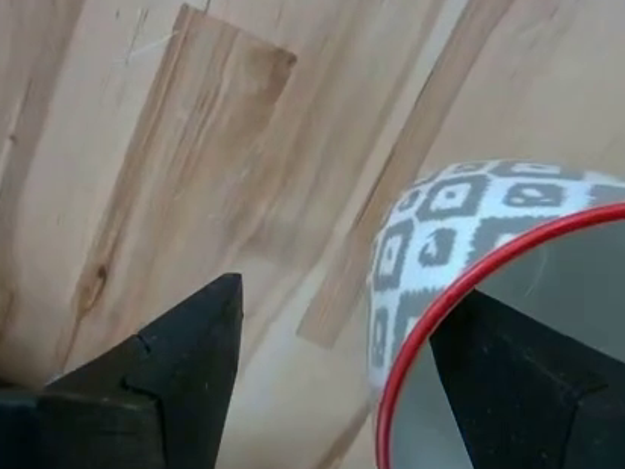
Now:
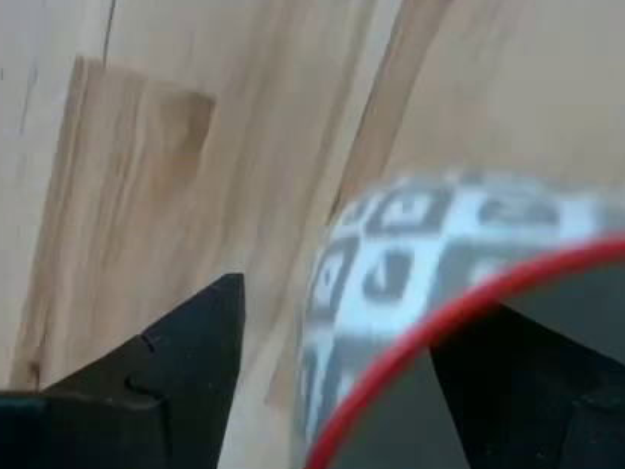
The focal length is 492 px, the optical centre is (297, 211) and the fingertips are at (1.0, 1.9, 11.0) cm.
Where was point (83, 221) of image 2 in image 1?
[166, 146]
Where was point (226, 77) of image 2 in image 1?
[308, 40]
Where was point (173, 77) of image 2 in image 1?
[262, 33]
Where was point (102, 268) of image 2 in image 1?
[175, 190]
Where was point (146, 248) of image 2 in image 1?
[214, 179]
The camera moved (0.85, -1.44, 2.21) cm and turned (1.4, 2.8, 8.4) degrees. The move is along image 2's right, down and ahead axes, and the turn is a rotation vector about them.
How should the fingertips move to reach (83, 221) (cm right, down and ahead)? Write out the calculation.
Match in image 1: (166, 146)
Lens distortion: small
With the camera's turn undone = (166, 146) rotated by (-1.4, -2.8, -8.4) degrees = (133, 179)
Shift in x = 133 - 83 = 50 px
Pixels from centre = 133 - 297 = -164 px
Depth = (focal length * move right - pixels from centre * move ahead) / shift = (492 * 0.85 - (-164) * 2.21) / 50 = (418.2 - (-362.44)) / 50 = 780.64 / 50 = 15.6 cm
Right of the camera = (x - centre x) * depth / focal length = (83 - 297) * 15.6 / 492 = -6.8 cm
Down from the camera = (y - centre y) * depth / focal length = (221 - 211) * 15.6 / 492 = 0.3 cm
Offset = (right, down, depth) - fingertips = (-6.8, 0.3, 15.6) - (1.0, 1.9, 11.0) = (-7.8, -1.6, 4.6) cm
Between the fingers? no
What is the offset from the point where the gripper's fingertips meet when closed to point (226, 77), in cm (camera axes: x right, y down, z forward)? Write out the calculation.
Match in image 1: (308, 40)
Lens distortion: small
With the camera's turn undone = (308, 40) rotated by (-1.4, -2.8, -8.4) degrees = (260, 55)
Shift in x = 260 - 226 = 34 px
Pixels from centre = 260 - 297 = -37 px
Depth = (focal length * move right - pixels from centre * move ahead) / shift = (492 * 0.85 - (-37) * 2.21) / 34 = (418.2 - (-81.77)) / 34 = 499.97 / 34 = 14.7 cm
Right of the camera = (x - centre x) * depth / focal length = (226 - 297) * 14.7 / 492 = -2.1 cm
Down from the camera = (y - centre y) * depth / focal length = (77 - 211) * 14.7 / 492 = -4.0 cm
Offset = (right, down, depth) - fingertips = (-2.1, -4.0, 14.7) - (1.0, 1.9, 11.0) = (-3.1, -5.9, 3.7) cm
Between the fingers? no
